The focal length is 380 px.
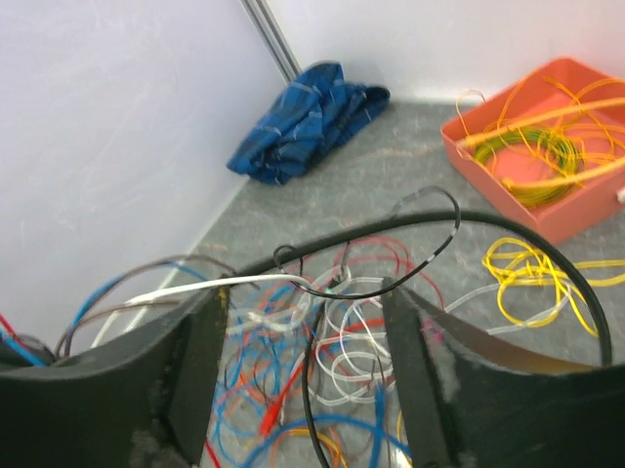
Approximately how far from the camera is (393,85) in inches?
27.22

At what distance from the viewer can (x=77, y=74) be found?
1.837 feet

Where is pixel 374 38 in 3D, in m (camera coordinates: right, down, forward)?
(0.107, -0.330, 0.637)

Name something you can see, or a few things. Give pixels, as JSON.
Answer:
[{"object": "thick black cable", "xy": [390, 223]}, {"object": "white wire", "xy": [195, 288]}]

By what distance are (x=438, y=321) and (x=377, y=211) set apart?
45.9cm

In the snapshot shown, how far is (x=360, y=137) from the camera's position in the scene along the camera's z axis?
66.3 centimetres

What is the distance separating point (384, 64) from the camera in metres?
0.67

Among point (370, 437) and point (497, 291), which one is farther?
point (497, 291)

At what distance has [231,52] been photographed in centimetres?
72.1

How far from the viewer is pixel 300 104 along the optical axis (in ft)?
2.20

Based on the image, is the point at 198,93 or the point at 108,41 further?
the point at 198,93

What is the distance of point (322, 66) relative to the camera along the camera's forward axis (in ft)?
2.16

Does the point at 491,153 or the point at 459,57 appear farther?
the point at 459,57

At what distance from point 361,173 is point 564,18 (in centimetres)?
31.8

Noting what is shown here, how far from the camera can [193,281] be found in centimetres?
63.9

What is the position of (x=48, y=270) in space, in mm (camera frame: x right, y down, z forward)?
(-417, 57, 601)

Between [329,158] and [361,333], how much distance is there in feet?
1.10

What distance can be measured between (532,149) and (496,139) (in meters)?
0.05
